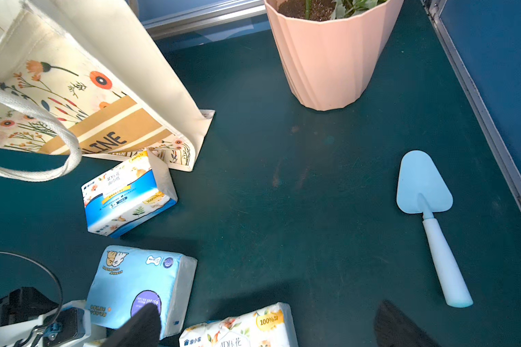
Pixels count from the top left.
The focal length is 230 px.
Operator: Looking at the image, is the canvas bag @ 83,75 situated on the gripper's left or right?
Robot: Left.
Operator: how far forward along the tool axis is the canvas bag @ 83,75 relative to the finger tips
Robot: Around 0.259 m.
